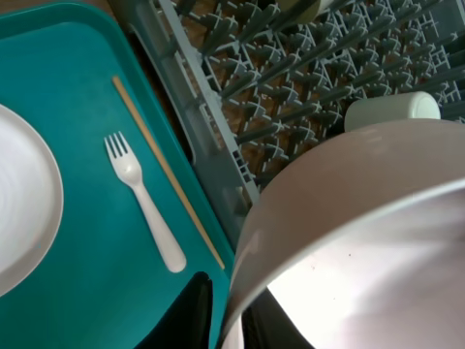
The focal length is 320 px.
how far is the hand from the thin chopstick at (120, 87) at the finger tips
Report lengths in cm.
28.3cm.
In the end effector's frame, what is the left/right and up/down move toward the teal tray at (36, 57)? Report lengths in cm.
Move the gripper 18.4cm left and 4.2cm up.
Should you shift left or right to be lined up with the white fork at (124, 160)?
Pretty sure it's left.
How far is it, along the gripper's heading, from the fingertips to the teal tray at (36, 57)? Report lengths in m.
I'd say 0.248m.
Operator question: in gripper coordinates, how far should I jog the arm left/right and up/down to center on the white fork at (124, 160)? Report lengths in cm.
Shift 10.5cm left and 5.5cm down.
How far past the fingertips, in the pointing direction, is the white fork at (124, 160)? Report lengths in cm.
The white fork at (124, 160): 22.4cm.
